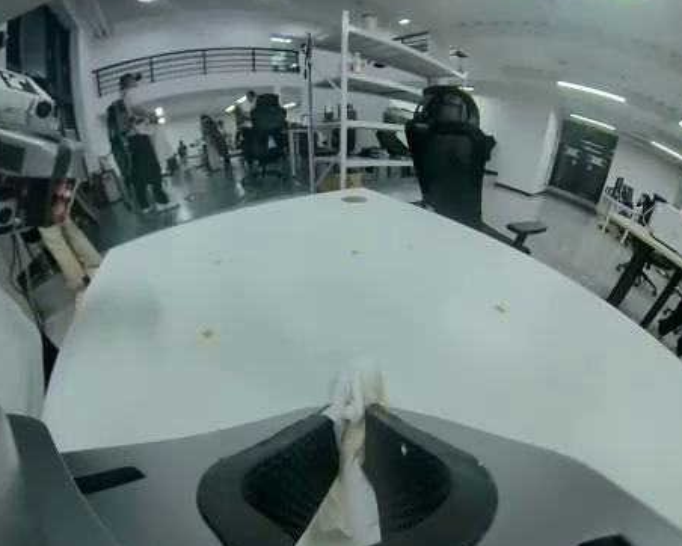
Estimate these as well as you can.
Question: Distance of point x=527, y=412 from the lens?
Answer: 4.3 inches

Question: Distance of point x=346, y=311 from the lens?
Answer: 7.9 inches

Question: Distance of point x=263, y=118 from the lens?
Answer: 100.9 inches

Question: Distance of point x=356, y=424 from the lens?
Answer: 3.9 inches

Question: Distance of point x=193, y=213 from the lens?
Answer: 89.9 inches

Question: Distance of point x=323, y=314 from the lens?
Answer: 7.7 inches

